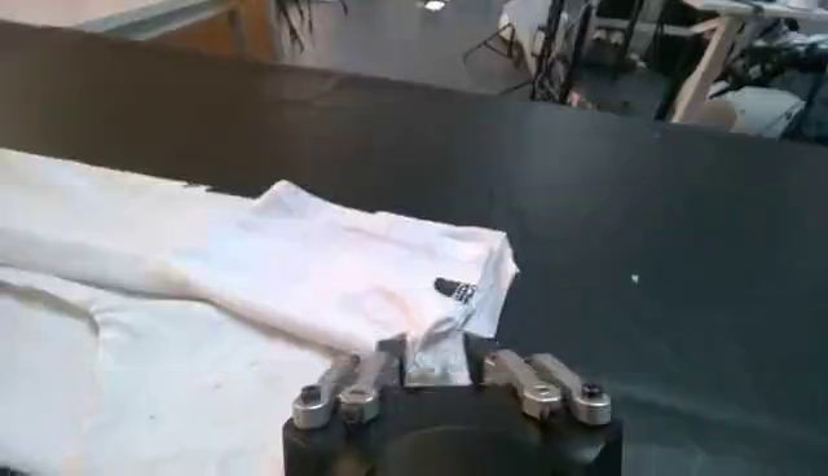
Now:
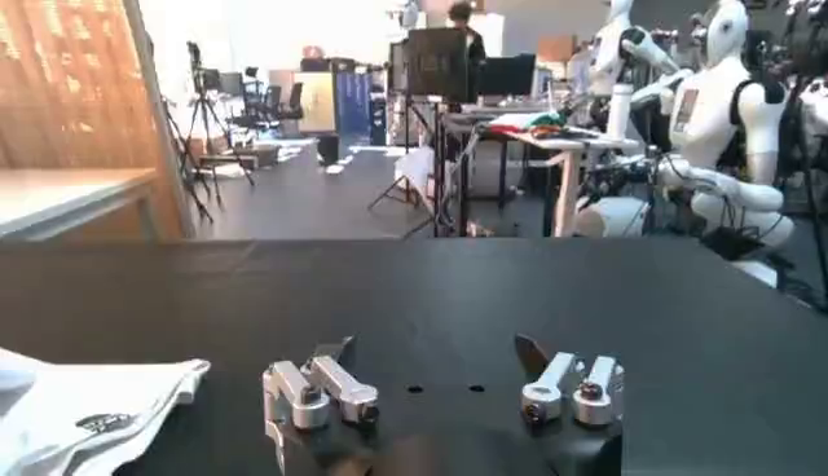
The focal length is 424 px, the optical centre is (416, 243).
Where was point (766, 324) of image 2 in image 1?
out of view
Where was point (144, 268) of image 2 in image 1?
[228, 84]
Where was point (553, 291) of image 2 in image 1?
[661, 188]
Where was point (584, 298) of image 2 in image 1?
[698, 203]
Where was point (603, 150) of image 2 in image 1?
[771, 23]
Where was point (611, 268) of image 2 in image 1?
[742, 174]
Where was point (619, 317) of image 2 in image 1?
[735, 234]
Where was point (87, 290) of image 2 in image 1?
[175, 98]
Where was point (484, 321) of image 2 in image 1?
[573, 205]
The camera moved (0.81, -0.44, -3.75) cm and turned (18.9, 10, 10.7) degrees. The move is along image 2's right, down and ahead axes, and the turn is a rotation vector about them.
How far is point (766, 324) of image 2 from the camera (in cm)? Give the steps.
Match in image 1: out of view, so can't triangulate
Depth: about 42.3 cm
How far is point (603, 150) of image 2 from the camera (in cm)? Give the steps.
Match in image 1: (771, 23)
Lens distortion: small
With the camera's turn undone = (771, 23) rotated by (-18.9, -10, -10.7) degrees = (606, 151)
Shift in x = 606 - 603 = 3 px, too small to triangulate
Depth: about 158.3 cm
